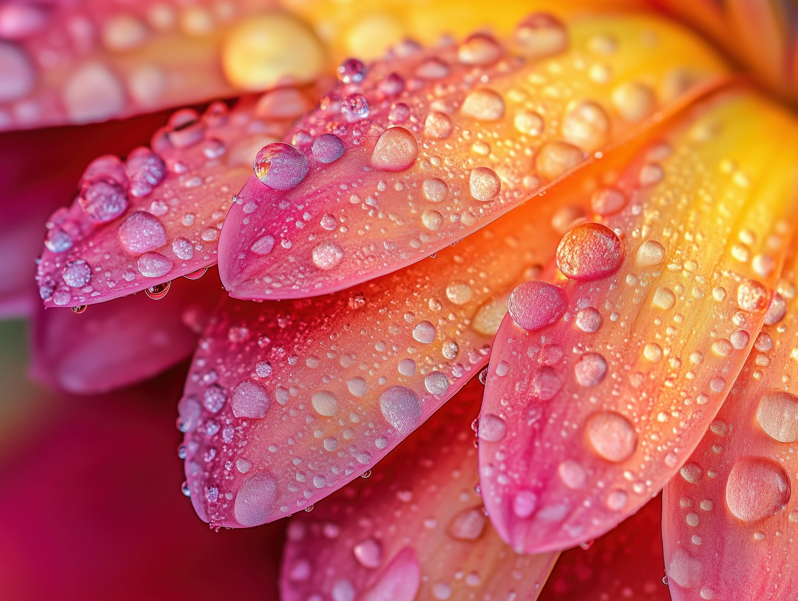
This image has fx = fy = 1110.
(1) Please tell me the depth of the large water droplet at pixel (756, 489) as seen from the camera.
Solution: Its depth is about 56 mm.
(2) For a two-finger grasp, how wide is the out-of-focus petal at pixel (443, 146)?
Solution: The out-of-focus petal at pixel (443, 146): about 10 mm.
